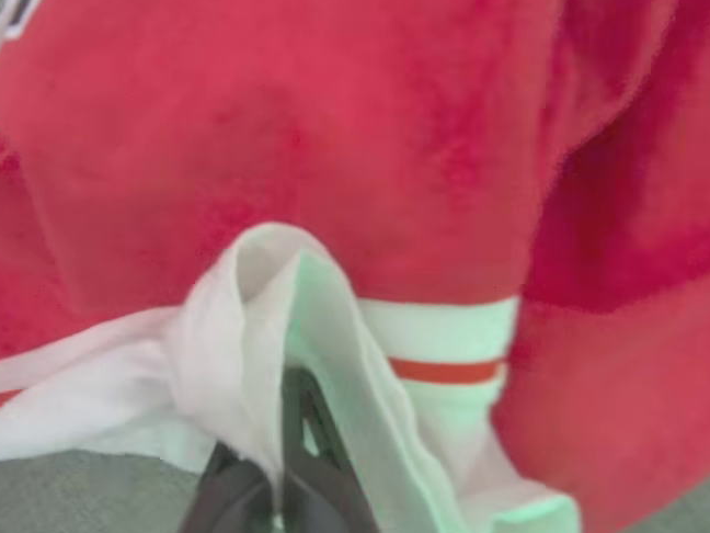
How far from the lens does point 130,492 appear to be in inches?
5.21

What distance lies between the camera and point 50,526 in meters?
0.13

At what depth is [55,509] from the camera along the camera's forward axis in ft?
0.44

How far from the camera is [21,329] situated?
0.12m

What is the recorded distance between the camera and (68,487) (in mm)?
133
